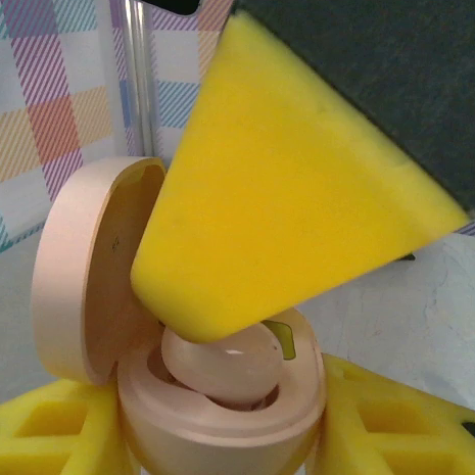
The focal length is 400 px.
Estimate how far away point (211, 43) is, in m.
0.692
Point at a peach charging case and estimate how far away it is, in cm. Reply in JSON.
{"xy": [96, 336], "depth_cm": 6.4}
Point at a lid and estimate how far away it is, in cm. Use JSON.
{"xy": [74, 254], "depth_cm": 5.3}
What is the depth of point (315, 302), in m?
0.449
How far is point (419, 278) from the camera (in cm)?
48.6
